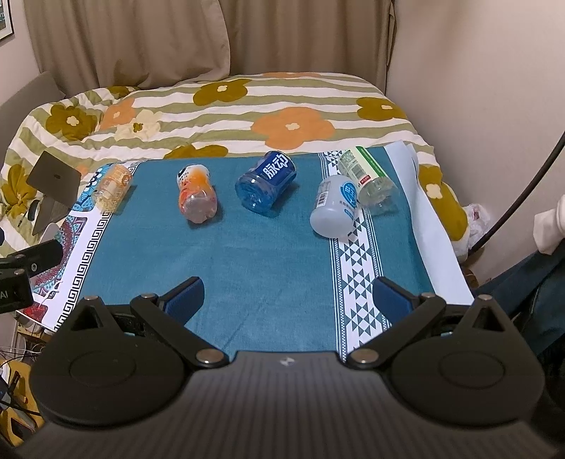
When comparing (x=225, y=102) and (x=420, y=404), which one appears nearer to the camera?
(x=420, y=404)

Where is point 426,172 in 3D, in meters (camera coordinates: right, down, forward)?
(0.369, -0.124, 0.616)

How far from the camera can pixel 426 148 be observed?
737 mm

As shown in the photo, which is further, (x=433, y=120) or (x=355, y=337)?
(x=433, y=120)

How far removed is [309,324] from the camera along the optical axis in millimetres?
298

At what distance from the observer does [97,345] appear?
0.05 meters

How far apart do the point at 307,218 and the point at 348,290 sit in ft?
0.43

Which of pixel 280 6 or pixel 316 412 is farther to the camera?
pixel 280 6

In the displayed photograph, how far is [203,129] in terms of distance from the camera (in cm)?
91.7

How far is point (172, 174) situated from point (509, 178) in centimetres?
89.1

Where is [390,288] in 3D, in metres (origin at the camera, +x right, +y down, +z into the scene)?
(0.049, 0.033, 0.114)

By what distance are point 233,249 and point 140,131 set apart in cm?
91.8

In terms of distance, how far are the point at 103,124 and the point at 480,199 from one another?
5.522ft

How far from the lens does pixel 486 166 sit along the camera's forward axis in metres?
0.66

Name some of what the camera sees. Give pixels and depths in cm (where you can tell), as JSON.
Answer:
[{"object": "orange-printed cup", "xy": [195, 198], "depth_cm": 36.0}, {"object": "pale white cup", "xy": [333, 207], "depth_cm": 33.9}, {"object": "clear yellowish cup", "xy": [113, 188]}, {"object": "clear green-labelled cup", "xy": [367, 178]}]

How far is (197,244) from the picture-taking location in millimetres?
375

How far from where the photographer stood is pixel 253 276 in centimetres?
34.2

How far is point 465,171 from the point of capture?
2.562 ft
